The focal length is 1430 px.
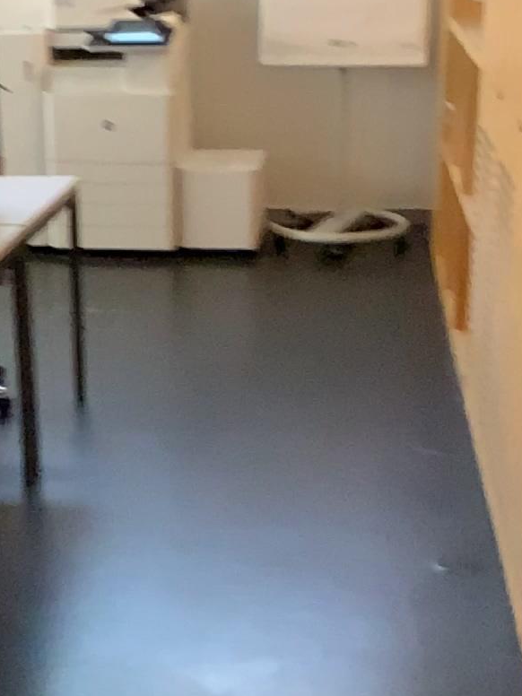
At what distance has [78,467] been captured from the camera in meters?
3.97

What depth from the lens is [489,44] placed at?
9.81 feet

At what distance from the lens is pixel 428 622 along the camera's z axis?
322cm

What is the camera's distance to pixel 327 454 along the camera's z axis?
13.7 feet

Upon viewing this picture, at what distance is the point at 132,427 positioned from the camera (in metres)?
4.28

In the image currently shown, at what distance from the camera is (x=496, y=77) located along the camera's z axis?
297cm
